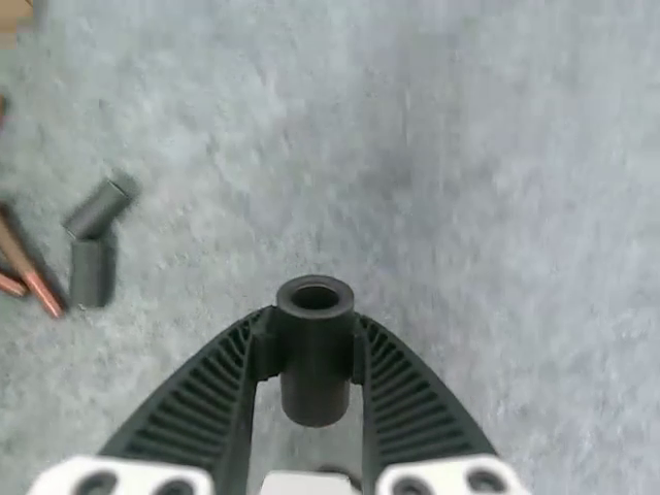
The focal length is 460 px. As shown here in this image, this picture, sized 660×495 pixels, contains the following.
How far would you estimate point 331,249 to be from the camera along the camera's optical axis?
266 millimetres

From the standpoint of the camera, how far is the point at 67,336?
0.252 m

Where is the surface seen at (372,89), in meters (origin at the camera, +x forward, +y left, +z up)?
(0.281, -0.020, 0.096)

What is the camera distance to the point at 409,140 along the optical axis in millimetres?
278

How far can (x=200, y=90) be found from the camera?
0.275m

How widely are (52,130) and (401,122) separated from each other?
0.666 feet

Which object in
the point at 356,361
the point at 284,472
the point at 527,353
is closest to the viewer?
the point at 356,361

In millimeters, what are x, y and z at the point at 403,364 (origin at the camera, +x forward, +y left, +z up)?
(107, -15, -27)

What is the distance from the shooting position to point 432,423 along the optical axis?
0.089 metres

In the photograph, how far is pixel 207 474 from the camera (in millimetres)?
76

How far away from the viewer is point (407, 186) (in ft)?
0.897

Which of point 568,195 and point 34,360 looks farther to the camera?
point 568,195

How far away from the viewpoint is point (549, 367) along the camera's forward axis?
0.259 meters

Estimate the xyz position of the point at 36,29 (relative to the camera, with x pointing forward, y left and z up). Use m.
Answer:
(0.276, 0.181, 0.131)

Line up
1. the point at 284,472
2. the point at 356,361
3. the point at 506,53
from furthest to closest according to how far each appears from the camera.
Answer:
the point at 506,53
the point at 284,472
the point at 356,361

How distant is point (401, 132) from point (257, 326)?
0.190 meters

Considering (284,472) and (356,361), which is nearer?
(356,361)

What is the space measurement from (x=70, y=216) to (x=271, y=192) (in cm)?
10.6

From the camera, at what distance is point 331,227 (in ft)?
0.878

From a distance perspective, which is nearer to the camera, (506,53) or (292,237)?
(292,237)

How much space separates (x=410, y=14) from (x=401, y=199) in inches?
4.61

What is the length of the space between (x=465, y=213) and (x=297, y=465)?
167 millimetres

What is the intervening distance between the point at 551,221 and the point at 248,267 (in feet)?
0.584
